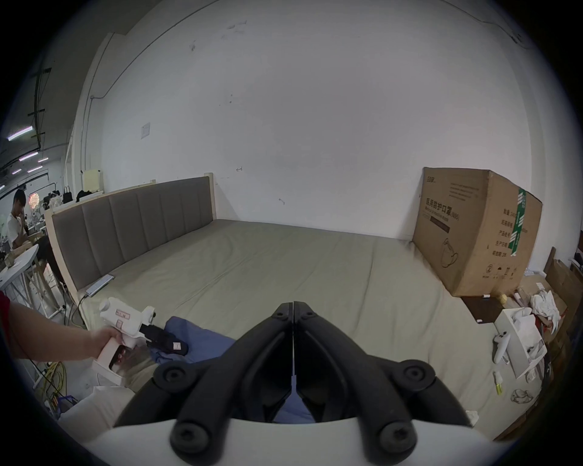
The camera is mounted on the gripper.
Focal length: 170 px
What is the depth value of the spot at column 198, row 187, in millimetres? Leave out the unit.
1099
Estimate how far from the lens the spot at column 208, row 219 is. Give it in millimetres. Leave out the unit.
1253
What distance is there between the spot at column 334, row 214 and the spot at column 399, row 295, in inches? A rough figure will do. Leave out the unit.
27
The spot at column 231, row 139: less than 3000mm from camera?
Yep.
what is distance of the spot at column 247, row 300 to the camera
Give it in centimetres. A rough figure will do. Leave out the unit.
49
